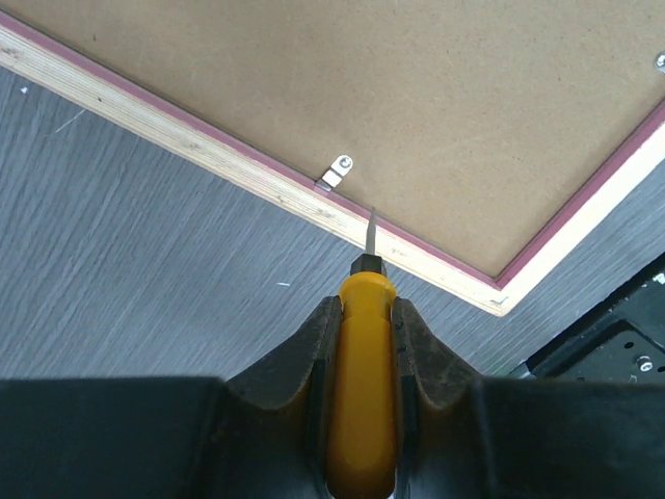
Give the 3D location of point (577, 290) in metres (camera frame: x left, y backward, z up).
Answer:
(-0.151, -0.265, -0.025)

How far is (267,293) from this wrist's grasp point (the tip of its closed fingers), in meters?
0.128

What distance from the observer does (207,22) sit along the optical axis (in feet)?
0.600

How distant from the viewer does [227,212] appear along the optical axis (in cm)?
23.8

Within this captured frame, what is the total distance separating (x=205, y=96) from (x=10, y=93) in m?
0.086

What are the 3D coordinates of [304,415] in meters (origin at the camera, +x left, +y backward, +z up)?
(0.004, -0.069, -0.025)

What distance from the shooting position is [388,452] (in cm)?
8.3

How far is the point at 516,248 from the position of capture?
237 mm

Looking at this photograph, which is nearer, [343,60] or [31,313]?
[343,60]

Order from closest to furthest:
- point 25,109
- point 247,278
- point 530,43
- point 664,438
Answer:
1. point 664,438
2. point 530,43
3. point 25,109
4. point 247,278

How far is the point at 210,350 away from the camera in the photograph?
29.4 centimetres

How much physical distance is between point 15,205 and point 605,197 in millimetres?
293

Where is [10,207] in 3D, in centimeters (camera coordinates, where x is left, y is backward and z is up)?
(16.0, -23.8, 2.1)

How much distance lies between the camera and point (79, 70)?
185 millimetres

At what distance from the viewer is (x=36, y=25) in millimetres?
186

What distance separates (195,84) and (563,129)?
0.167m

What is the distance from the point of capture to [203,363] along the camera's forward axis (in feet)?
0.982

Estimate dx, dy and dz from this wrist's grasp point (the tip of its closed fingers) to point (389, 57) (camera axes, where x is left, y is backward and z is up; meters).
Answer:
(-0.014, -0.039, 0.100)

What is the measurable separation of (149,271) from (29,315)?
0.081m

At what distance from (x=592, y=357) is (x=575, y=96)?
18.2 centimetres

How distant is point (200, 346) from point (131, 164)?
12.3 cm

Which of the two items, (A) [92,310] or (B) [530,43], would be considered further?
(A) [92,310]

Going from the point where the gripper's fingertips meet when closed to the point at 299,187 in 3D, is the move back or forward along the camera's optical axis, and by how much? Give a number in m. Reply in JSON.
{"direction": "forward", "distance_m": 0.061}

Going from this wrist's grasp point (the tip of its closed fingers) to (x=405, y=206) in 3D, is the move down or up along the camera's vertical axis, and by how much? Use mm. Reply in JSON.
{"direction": "up", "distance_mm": 41}

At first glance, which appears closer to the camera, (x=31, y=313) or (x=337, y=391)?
(x=337, y=391)

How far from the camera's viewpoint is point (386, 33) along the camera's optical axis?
0.183 metres

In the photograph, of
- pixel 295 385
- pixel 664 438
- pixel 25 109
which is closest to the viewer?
pixel 664 438
